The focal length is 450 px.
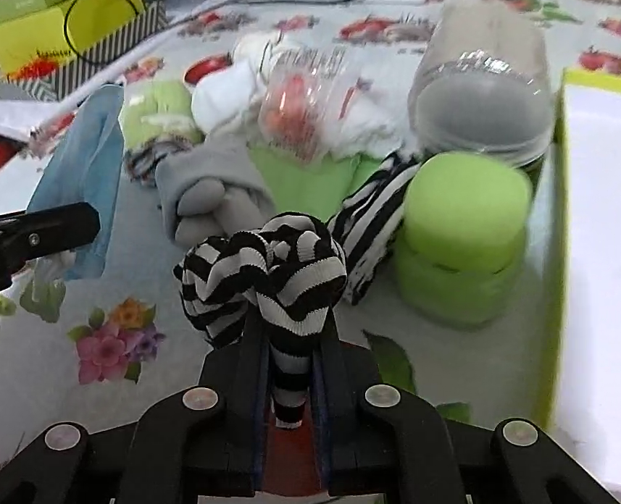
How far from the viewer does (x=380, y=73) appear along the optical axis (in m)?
0.347

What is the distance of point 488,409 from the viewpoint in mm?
163

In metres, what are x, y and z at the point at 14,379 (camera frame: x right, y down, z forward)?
(-0.163, 0.077, 0.203)

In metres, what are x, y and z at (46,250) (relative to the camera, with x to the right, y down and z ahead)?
(-0.097, 0.002, 0.145)

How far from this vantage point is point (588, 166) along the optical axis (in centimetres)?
23.4

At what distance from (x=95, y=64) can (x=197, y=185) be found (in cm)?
39.4

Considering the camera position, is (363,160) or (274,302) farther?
(363,160)

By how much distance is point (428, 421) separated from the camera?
7.4cm

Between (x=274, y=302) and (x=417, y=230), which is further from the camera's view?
(x=417, y=230)

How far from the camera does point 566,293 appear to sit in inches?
5.94

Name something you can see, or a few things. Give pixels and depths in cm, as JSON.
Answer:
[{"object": "black-and-white striped sock", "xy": [269, 285], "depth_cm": 10.6}]

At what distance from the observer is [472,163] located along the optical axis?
16.7cm

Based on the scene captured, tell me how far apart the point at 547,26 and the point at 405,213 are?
374 millimetres

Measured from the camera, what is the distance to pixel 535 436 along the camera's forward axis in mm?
69

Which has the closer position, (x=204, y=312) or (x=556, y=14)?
(x=204, y=312)

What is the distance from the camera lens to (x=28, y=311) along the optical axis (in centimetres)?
23.5

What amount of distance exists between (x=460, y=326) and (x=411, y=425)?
0.414ft
